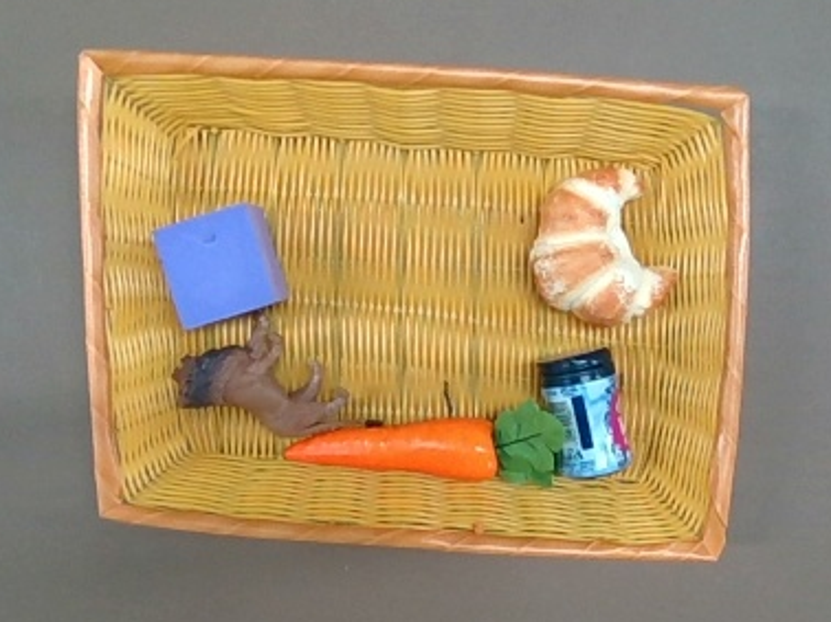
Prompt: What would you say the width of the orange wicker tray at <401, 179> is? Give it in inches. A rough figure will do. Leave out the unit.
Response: 16

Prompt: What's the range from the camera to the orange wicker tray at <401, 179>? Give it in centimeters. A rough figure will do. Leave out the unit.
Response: 56

